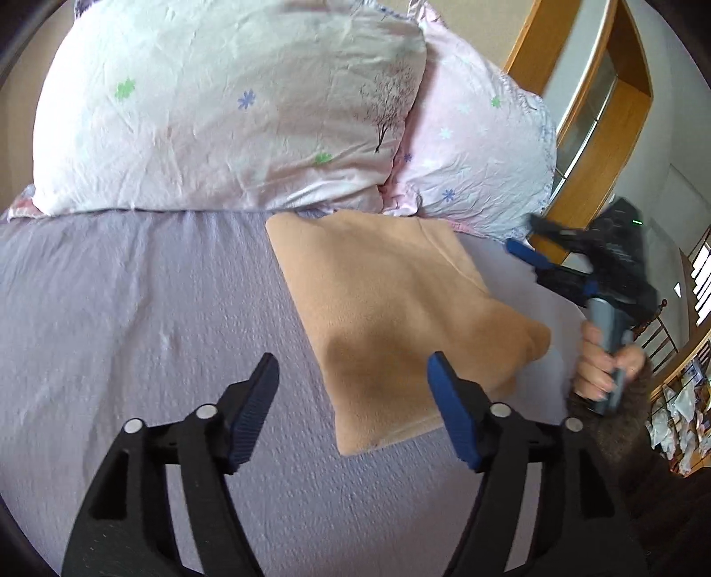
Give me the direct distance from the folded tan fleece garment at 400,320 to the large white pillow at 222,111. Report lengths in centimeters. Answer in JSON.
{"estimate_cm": 25.2}
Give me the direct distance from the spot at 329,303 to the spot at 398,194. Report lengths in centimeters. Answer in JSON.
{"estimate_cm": 28.4}
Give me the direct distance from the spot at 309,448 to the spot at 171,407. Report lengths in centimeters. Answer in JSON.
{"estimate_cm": 8.8}
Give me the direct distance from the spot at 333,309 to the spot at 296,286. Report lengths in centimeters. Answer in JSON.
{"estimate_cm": 4.2}
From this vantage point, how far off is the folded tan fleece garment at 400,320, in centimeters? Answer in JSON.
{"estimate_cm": 18.5}
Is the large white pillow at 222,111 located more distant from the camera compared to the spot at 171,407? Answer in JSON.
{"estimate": true}
